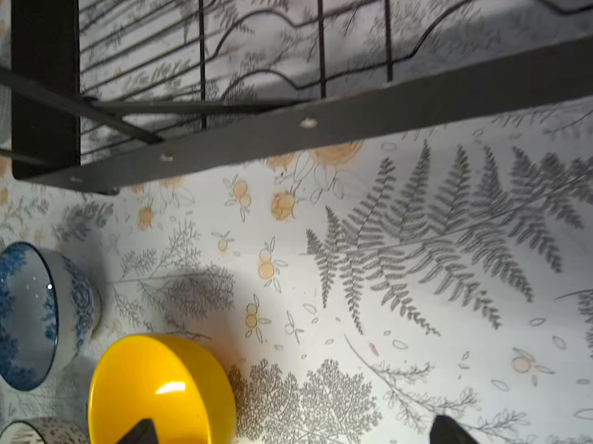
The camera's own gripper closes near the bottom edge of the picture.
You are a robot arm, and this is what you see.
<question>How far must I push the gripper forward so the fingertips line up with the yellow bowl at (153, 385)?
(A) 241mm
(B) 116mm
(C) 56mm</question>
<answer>(B)</answer>
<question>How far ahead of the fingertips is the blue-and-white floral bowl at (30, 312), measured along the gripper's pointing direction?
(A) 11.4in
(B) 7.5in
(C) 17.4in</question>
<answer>(B)</answer>
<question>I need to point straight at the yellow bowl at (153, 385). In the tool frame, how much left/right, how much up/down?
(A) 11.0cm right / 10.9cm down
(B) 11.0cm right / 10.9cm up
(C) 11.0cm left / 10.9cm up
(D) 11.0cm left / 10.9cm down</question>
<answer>(D)</answer>
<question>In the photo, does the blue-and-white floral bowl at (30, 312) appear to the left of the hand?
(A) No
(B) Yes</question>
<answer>(B)</answer>
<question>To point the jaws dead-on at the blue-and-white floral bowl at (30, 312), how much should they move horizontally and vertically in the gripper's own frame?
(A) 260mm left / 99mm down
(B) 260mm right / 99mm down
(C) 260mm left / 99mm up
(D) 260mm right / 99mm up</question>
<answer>(A)</answer>
